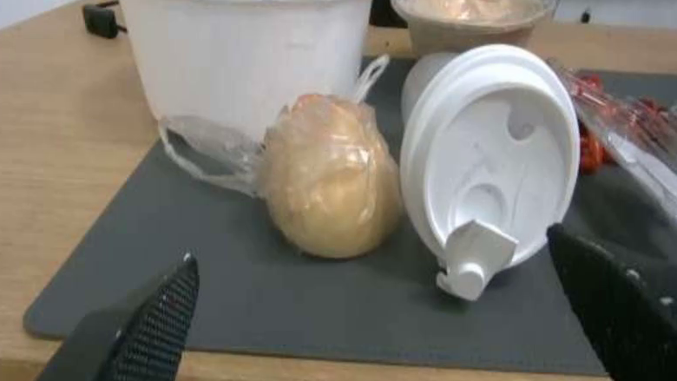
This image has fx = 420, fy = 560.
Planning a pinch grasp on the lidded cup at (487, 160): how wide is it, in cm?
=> Looks like 8.6 centimetres.
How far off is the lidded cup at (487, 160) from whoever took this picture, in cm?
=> Depth: 20.1 centimetres.
